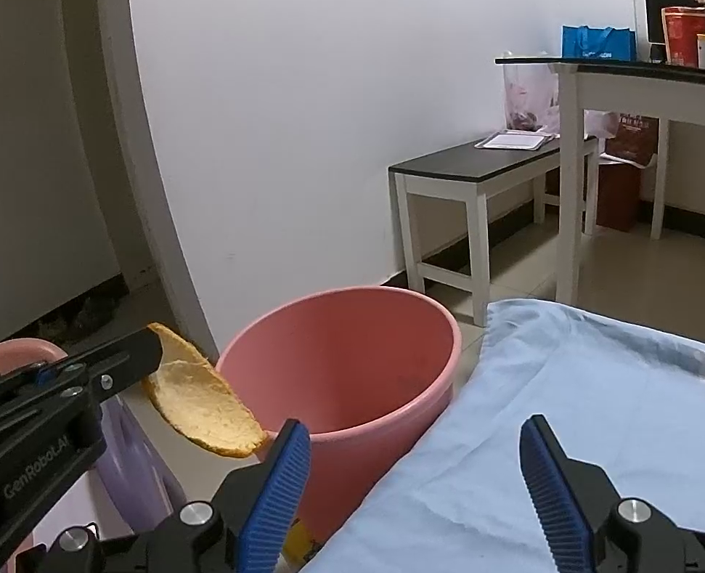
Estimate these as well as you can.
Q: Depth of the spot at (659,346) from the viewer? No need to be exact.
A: Around 325 mm
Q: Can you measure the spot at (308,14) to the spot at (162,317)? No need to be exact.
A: Around 1232 mm
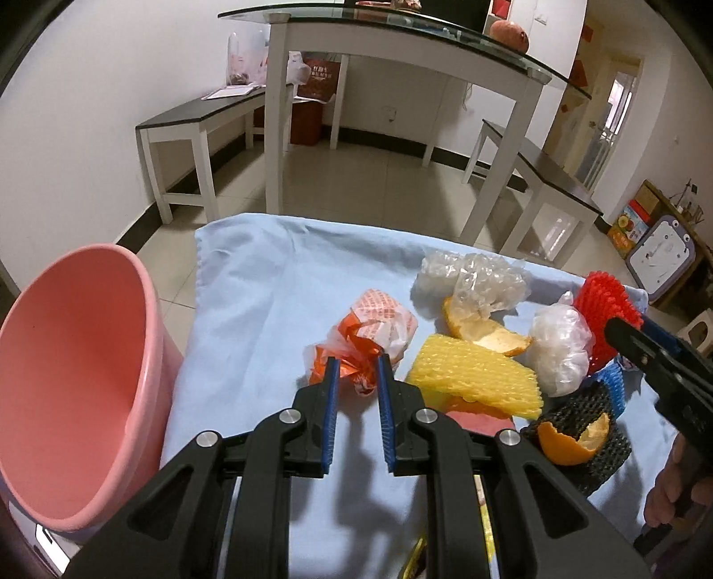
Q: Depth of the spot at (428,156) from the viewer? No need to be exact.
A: Around 1540 mm
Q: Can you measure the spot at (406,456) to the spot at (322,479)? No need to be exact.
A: Around 82 mm
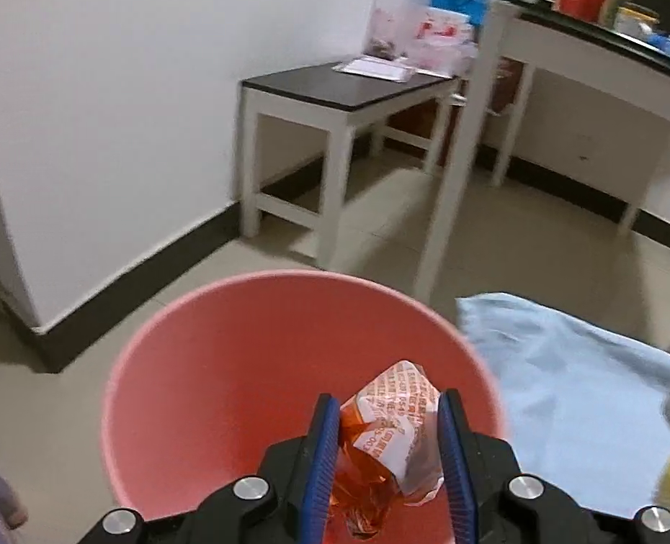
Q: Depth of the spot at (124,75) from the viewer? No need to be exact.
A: Around 701 mm
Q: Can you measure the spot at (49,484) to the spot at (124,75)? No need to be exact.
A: Around 742 mm
